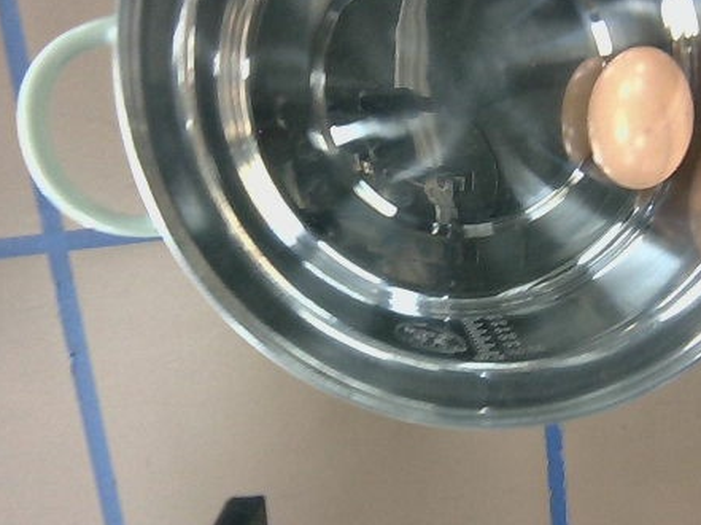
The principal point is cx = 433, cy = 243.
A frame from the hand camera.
- Assuming the axes x right, y down, z forward, what is the location of the egg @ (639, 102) in centimetres relative to the camera?
= [8.2, -5.6, 29.1]
